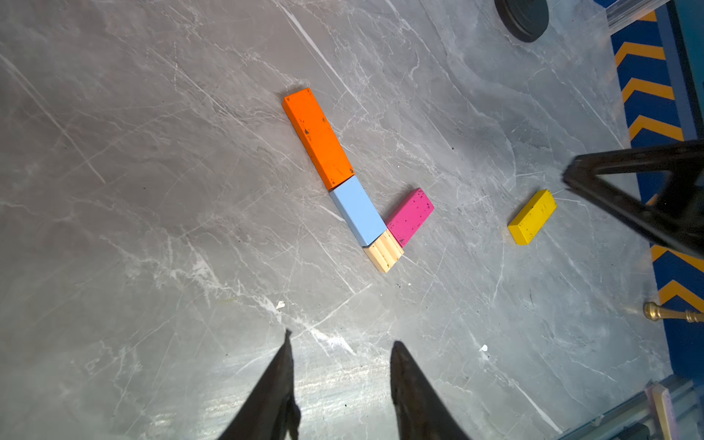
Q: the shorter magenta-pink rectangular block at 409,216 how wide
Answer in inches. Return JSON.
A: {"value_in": 1.3}
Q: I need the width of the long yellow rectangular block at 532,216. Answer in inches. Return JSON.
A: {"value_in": 1.5}
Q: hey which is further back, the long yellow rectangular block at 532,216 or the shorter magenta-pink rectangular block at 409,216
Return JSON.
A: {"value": "long yellow rectangular block"}
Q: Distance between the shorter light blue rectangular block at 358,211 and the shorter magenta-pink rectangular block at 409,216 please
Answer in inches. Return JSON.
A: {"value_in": 2.3}
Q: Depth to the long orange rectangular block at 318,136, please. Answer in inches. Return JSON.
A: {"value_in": 9.1}
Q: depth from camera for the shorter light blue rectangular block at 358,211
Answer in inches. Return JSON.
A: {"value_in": 9.3}
